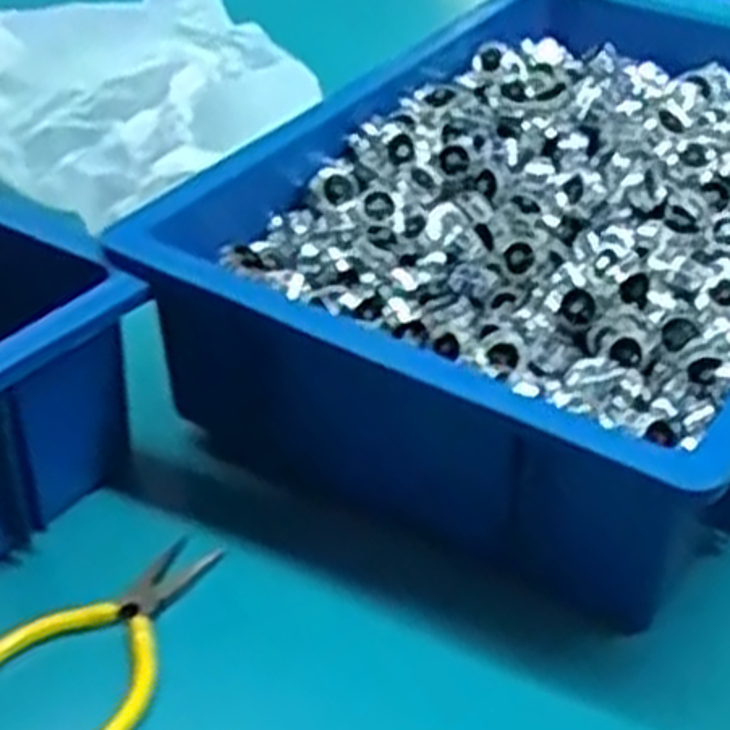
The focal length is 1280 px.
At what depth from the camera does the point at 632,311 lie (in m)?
0.63

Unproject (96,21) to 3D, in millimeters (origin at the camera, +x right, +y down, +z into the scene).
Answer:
(-216, -276, 1065)

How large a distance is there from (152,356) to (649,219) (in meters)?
0.27

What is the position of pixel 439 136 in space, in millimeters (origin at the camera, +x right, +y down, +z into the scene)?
(42, -128, 727)

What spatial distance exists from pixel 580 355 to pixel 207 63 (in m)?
0.37

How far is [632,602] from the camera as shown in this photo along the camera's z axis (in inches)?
22.25

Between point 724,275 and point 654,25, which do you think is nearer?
point 724,275

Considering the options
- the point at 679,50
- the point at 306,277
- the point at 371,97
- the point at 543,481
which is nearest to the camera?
the point at 543,481

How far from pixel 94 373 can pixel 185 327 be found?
0.155ft

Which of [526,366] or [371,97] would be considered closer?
[526,366]

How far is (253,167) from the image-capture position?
0.68 metres

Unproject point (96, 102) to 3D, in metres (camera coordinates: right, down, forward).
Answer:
(-0.180, -0.176, 0.884)

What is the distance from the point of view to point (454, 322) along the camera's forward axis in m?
0.65

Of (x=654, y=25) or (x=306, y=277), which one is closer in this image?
(x=306, y=277)

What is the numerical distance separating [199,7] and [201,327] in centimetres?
59.2

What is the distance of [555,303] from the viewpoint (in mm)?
642

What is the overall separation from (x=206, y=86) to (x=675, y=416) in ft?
1.34

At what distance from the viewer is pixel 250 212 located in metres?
0.68

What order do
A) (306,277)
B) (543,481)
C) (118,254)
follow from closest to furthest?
(543,481), (118,254), (306,277)

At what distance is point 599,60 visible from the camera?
0.82 meters

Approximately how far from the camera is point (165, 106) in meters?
0.81

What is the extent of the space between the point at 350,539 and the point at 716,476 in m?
0.22

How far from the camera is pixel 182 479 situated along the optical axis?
2.200 feet
